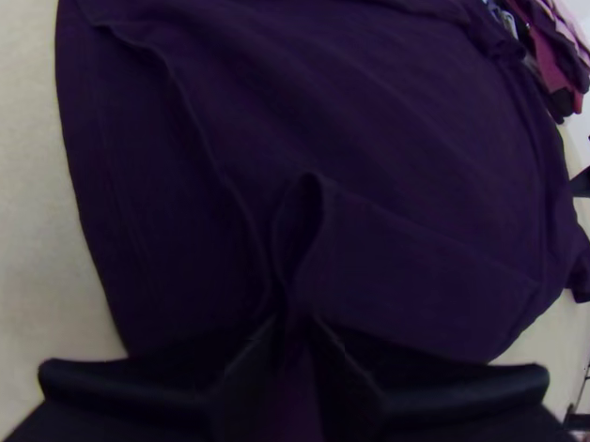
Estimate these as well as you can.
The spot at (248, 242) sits 0.13 m from the camera.
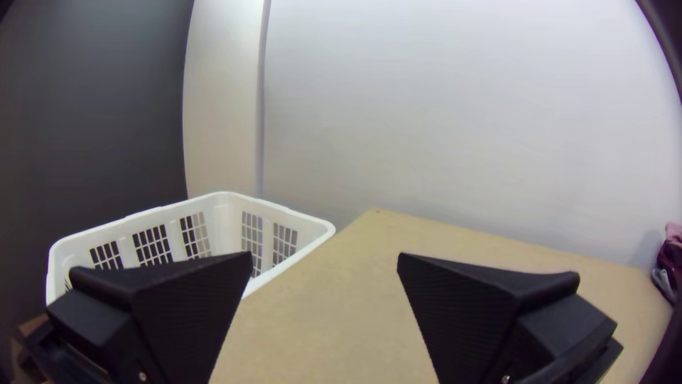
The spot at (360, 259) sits 0.38 m from the camera.
